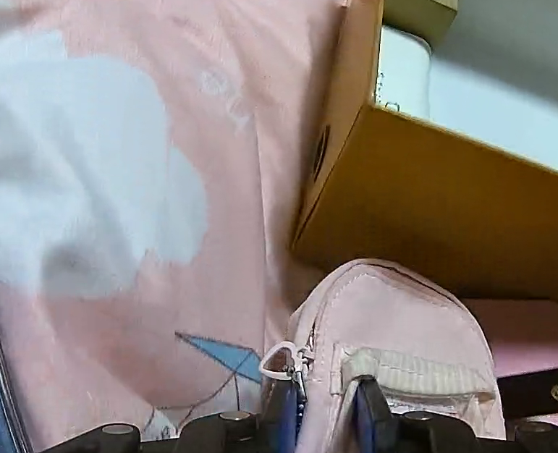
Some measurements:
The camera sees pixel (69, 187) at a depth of fourteen centimetres.
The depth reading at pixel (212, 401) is seventeen centimetres.
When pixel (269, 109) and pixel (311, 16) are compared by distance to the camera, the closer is pixel (269, 109).
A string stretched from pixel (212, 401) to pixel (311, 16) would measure twenty-five centimetres.
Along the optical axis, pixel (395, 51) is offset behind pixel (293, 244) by six centimetres.
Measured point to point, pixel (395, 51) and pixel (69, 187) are twenty-four centimetres apart.
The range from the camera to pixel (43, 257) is thirteen centimetres.
